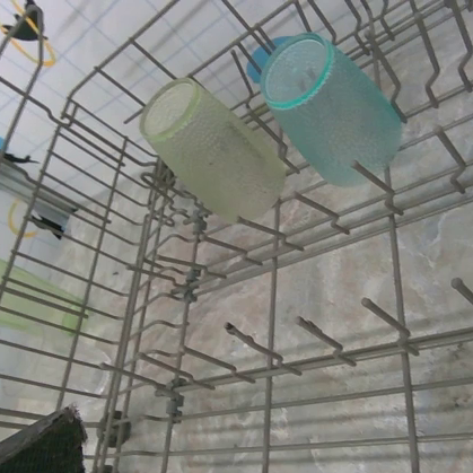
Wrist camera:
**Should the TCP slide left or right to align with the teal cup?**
Right.

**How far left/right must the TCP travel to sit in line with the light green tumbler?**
Left by 6.0 cm.

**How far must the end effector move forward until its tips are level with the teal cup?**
Around 23.0 cm.

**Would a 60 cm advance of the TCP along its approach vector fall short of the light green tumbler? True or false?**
False.

